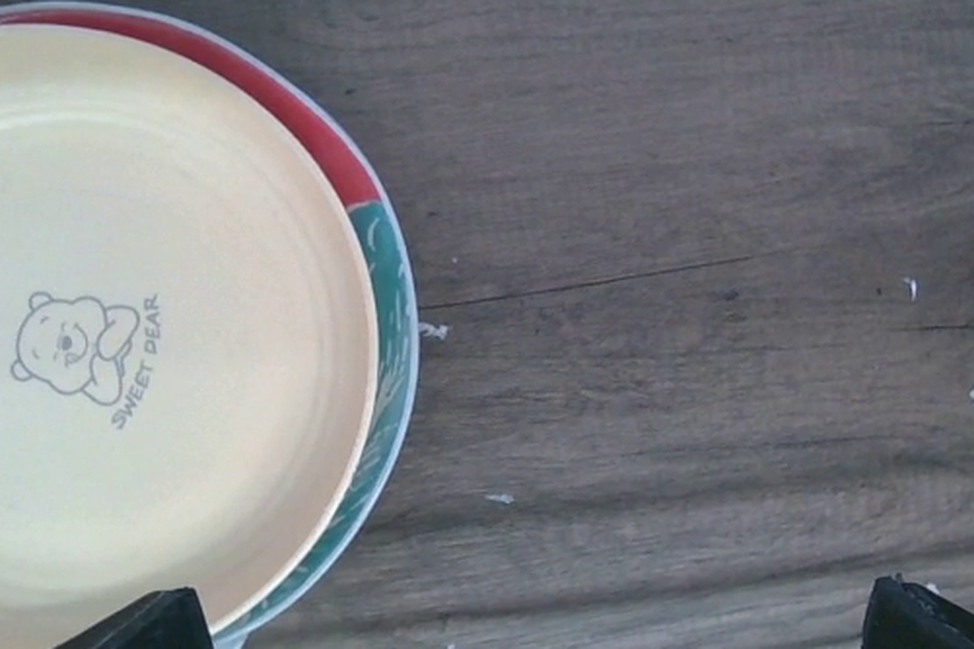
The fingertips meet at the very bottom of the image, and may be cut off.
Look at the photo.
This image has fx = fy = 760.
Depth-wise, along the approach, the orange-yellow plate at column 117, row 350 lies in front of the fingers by 16 cm.
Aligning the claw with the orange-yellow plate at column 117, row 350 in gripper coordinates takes 14 cm left and 3 cm down.
